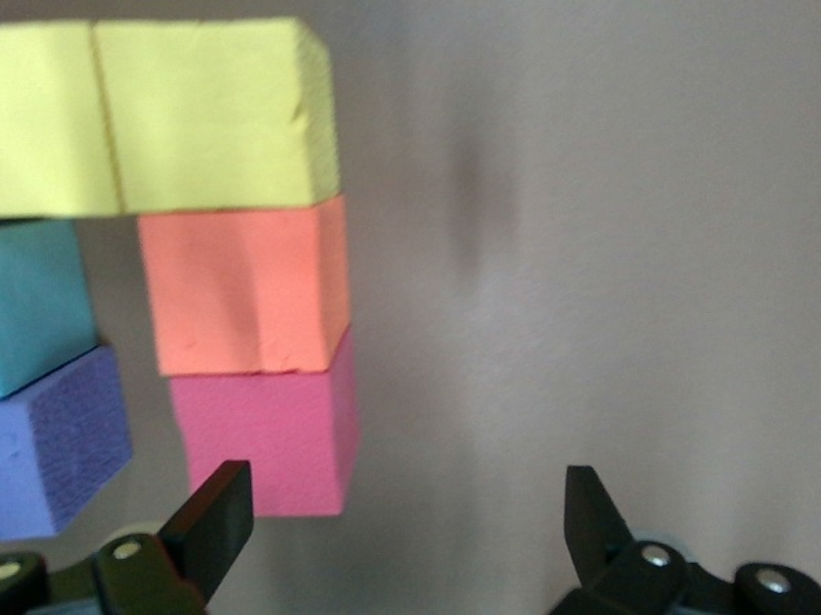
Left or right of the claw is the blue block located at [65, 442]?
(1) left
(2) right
(1) left
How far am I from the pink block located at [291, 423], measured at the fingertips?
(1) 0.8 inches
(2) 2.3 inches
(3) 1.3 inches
(2) 2.3 inches
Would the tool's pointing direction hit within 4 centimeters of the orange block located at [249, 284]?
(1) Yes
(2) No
(2) No
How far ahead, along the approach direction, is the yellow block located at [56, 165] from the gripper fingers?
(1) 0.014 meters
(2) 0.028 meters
(1) 0.014 meters
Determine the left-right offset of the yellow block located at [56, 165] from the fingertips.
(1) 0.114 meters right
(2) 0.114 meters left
(2) 0.114 meters left
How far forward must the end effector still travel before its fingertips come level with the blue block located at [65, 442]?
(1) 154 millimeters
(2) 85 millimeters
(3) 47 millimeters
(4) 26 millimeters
(3) 47 millimeters
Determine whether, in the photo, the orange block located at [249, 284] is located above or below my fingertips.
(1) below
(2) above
(2) above
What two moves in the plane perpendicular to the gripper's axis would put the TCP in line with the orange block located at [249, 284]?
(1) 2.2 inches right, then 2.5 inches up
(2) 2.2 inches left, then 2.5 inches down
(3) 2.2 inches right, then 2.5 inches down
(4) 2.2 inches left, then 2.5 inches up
(4) 2.2 inches left, then 2.5 inches up
